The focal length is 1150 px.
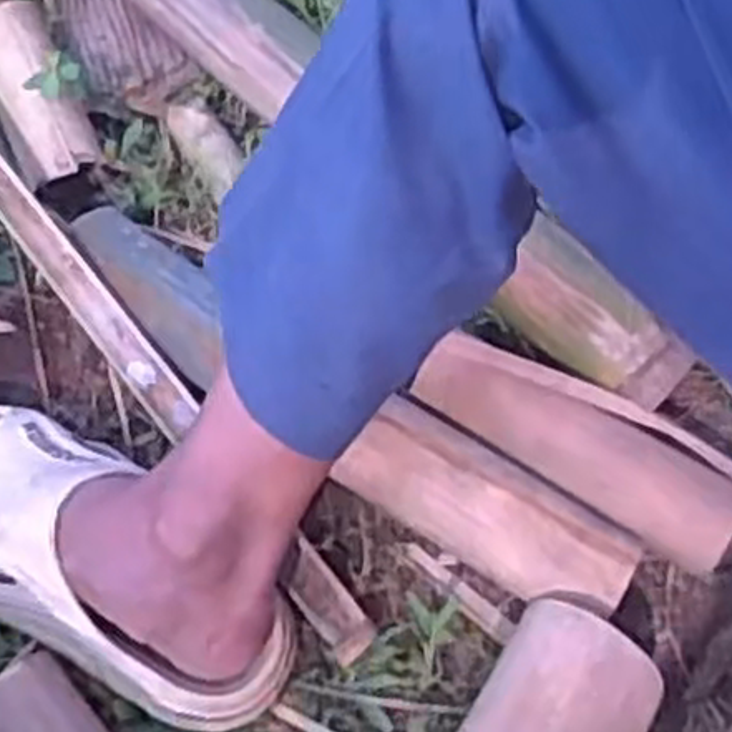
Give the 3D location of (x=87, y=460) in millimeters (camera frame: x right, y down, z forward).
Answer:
(-159, 51, 694)

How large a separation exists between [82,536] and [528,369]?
27.8cm

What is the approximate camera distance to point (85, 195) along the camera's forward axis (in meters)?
0.798

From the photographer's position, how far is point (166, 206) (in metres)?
0.819

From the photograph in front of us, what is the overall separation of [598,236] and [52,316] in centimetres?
42.7

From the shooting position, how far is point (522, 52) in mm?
471

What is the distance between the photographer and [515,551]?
2.267ft

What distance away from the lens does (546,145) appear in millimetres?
489

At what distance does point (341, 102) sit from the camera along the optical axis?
54.2cm

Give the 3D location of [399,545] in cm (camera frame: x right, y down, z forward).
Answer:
(2.2, 10.8, 74.7)

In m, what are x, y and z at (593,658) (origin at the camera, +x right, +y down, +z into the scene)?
(0.122, 0.152, 0.638)

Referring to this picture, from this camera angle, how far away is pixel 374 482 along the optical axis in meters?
0.712

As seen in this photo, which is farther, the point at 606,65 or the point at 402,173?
the point at 402,173

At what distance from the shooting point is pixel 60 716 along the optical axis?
0.669 meters

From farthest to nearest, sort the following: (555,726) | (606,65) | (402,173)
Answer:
(555,726)
(402,173)
(606,65)

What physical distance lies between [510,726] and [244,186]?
315 millimetres

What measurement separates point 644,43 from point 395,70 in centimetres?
11.5

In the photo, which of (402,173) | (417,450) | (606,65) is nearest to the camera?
(606,65)

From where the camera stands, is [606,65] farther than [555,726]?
No

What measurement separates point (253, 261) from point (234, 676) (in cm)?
23.6

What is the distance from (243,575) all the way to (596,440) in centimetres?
22.9

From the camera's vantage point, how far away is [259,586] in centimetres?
65.5

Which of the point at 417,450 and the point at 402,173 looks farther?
the point at 417,450
